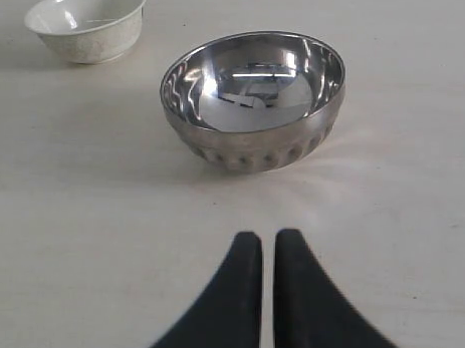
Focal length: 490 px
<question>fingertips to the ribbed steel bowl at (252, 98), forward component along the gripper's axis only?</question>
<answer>Roughly 267 mm ahead of the tips.</answer>
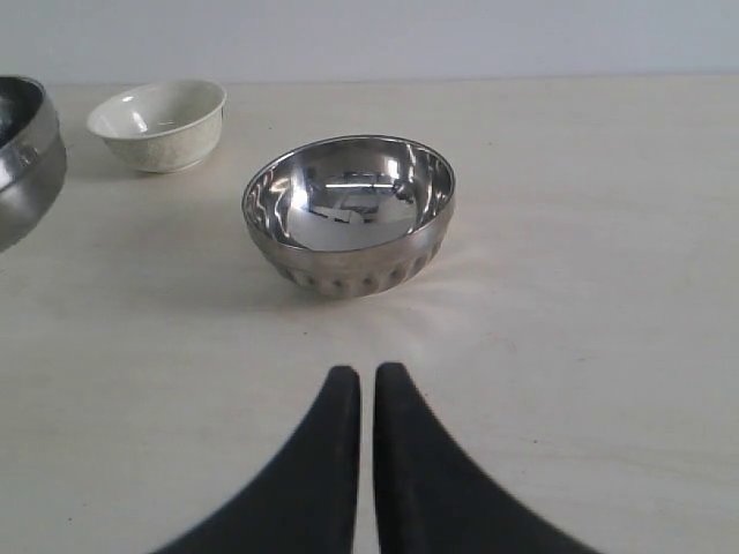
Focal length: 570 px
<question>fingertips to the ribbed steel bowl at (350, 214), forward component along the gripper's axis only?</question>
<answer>Roughly 266 mm ahead of the tips.</answer>
